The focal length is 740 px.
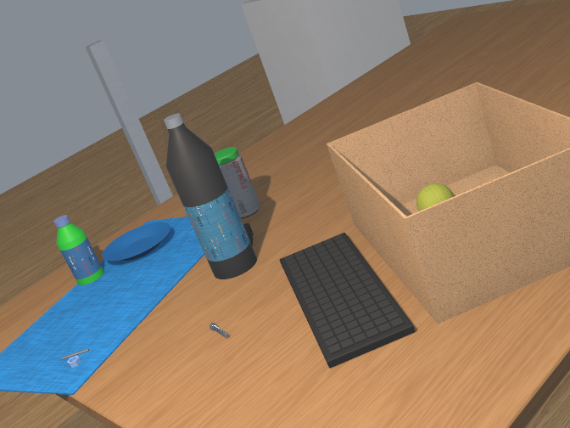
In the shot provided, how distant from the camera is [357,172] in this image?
3.823 ft

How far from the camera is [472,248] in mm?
1005

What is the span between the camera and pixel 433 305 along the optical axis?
3.355 feet

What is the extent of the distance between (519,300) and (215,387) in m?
0.448

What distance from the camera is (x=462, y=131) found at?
1.380m

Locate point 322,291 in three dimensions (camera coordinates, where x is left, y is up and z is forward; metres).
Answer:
(-0.060, -0.124, 1.190)

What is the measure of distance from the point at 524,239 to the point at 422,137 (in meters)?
0.398

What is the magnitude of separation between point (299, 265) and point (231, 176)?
340 mm

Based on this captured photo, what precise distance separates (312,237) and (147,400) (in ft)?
1.514

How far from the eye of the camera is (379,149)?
1.357m

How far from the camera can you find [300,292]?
1.215 metres

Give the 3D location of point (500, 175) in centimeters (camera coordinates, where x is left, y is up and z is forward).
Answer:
(-39.7, 7.1, 137.2)

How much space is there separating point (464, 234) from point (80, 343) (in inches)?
28.89

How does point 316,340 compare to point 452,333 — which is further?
point 316,340

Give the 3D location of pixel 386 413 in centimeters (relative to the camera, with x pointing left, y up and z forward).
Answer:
(-12.4, -24.3, 90.9)

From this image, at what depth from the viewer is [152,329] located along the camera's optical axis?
4.295 ft

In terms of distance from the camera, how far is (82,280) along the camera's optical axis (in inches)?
62.17

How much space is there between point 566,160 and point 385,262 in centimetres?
35.6

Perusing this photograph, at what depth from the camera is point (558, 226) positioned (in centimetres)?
102.2
